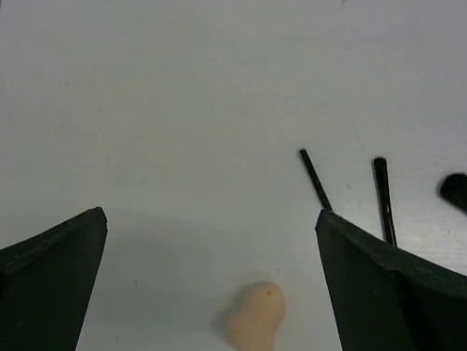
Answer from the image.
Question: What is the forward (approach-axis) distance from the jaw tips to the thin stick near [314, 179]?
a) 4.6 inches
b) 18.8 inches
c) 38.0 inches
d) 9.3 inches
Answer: a

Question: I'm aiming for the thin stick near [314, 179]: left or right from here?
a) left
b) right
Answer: b

